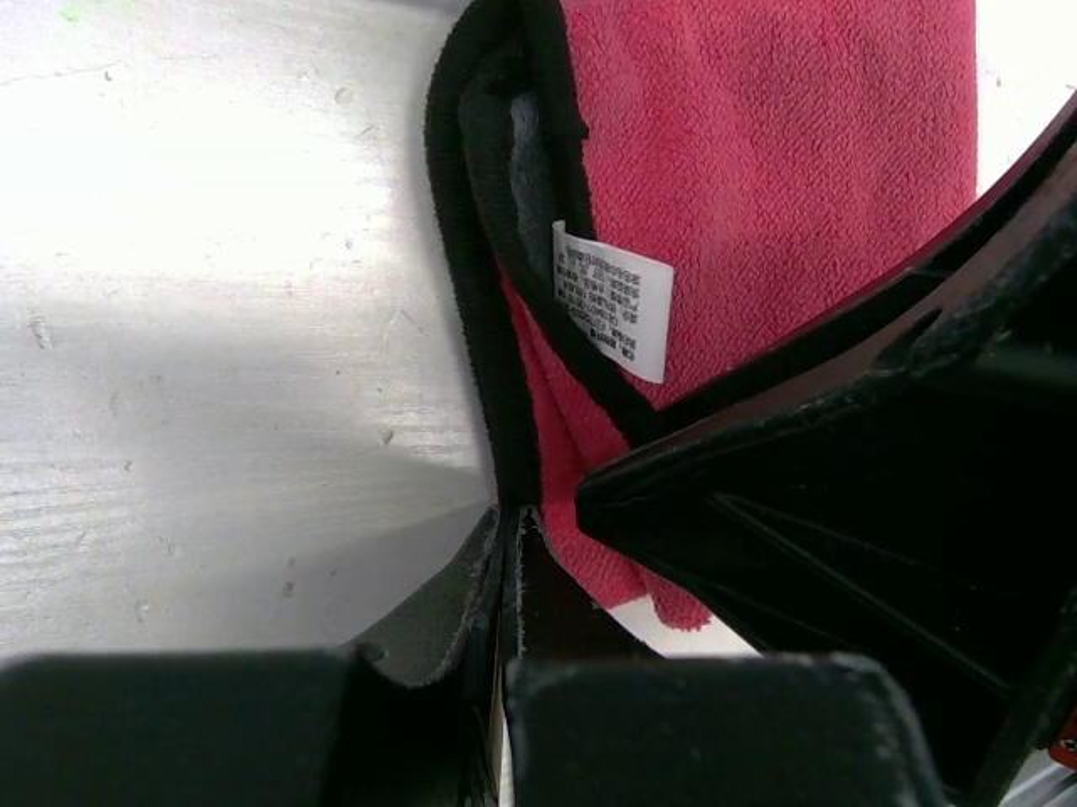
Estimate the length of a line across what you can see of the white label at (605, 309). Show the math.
Actual size ≈ 2.1 cm
Opposite edges: (592, 342), (628, 253)
Apparent size = sqrt((628 - 592)^2 + (342 - 253)^2) = 96 px
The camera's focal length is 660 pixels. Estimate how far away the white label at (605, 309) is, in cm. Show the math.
Distance = focal length * actual size / apparent size = 660 * 2.1 / 96 = 14.4 cm
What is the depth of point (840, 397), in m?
0.08
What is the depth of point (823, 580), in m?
0.10
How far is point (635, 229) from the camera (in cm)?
14.8
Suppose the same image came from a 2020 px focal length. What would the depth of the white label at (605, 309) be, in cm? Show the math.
Distance = focal length * actual size / apparent size = 2020 * 2.1 / 96 = 44.2 cm
